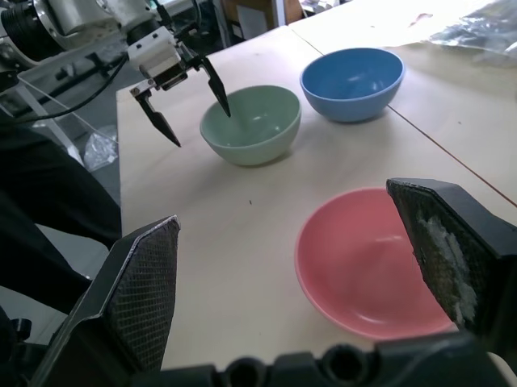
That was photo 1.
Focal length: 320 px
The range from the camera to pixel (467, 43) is 0.43 meters.
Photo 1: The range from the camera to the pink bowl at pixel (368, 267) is 0.28 meters.
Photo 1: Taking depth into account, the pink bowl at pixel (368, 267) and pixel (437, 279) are 0.21 meters apart.
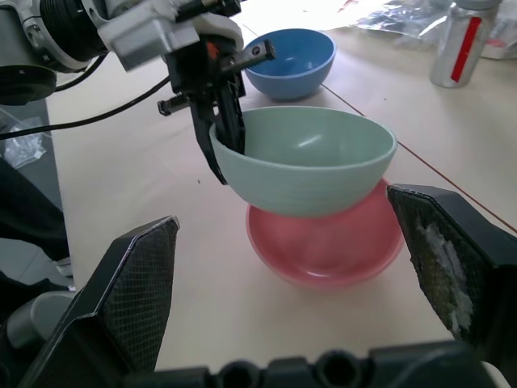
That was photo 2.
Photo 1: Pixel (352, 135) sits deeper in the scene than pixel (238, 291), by 0.12 meters.
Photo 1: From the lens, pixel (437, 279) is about 0.08 meters away.
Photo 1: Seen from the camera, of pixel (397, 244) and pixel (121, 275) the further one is pixel (397, 244).
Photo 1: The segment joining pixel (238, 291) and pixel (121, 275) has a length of 0.23 meters.
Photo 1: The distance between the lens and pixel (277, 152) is 0.39 meters.
